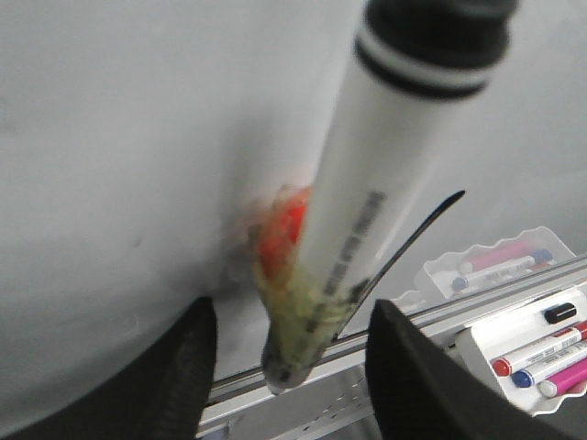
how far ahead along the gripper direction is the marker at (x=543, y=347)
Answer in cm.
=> about 26.1 cm
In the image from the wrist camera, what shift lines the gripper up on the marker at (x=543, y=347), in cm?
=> 24.3 cm right / 21.3 cm down
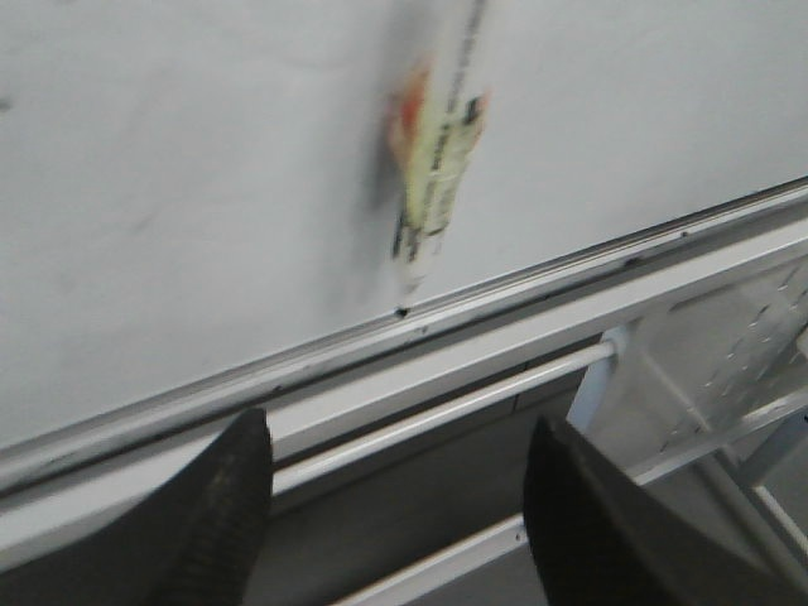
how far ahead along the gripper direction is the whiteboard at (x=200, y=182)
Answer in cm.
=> about 7.0 cm
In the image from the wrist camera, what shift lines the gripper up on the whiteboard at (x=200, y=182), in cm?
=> 5.4 cm left / 3.7 cm up
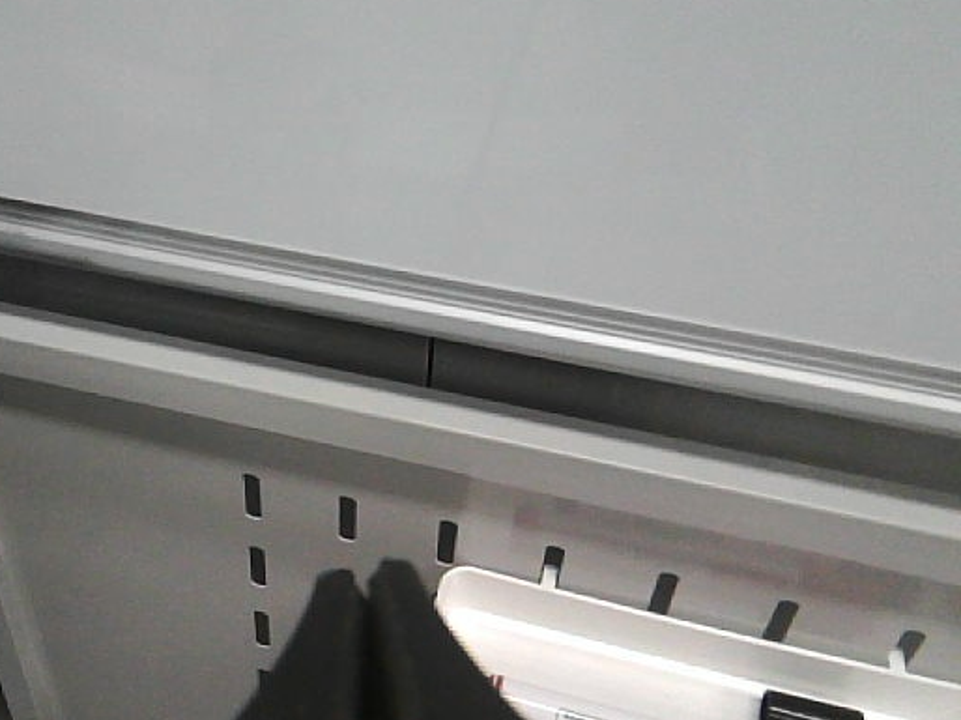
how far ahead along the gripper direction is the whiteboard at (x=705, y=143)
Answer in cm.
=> about 13.9 cm
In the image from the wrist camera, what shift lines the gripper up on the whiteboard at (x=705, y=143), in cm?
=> 8.6 cm right / 4.7 cm up
